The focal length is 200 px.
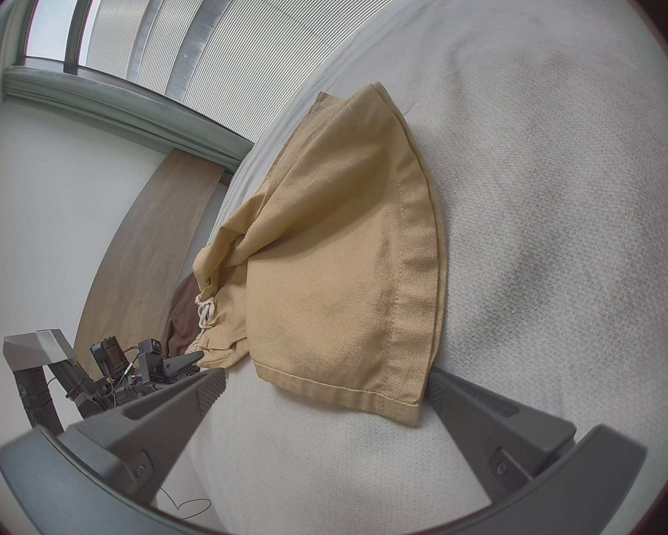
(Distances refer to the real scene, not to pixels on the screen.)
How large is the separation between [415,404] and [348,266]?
86mm

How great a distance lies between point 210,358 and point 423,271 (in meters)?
0.314

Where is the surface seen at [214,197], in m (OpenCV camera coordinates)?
(-0.722, -0.428, 1.081)

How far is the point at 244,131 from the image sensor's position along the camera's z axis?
1.060 meters

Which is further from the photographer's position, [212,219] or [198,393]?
[212,219]

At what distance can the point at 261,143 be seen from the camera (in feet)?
2.633

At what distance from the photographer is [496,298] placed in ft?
0.219

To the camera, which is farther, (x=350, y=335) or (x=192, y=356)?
(x=192, y=356)

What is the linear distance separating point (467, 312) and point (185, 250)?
1149mm

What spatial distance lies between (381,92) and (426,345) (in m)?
0.136

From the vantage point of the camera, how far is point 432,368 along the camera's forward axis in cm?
7.7

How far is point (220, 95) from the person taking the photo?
0.847m

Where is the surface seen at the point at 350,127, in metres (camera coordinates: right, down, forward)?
(0.012, -0.089, 0.114)

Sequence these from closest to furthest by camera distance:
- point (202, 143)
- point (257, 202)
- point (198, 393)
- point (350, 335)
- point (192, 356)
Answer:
point (198, 393), point (350, 335), point (257, 202), point (192, 356), point (202, 143)

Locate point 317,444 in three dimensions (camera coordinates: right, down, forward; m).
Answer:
(-0.009, 0.111, 0.102)

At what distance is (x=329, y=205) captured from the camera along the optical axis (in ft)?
0.498

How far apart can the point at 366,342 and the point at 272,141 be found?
0.659 m

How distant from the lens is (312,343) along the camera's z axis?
0.396 ft

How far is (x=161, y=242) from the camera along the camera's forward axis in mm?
804

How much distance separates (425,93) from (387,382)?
0.202m

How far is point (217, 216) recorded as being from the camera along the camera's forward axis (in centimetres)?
105.8

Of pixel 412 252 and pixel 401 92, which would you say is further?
pixel 401 92

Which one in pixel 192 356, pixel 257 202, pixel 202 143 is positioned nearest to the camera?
pixel 257 202
